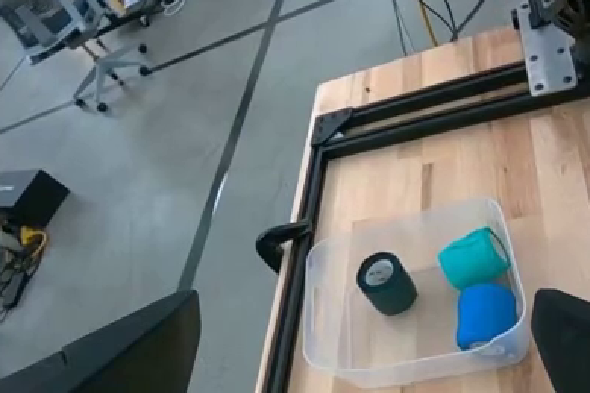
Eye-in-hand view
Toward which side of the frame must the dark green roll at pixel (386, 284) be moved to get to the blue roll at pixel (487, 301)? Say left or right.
right
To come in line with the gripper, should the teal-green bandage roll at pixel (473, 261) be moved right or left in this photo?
left
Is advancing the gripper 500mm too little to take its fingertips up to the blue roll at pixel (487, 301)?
no
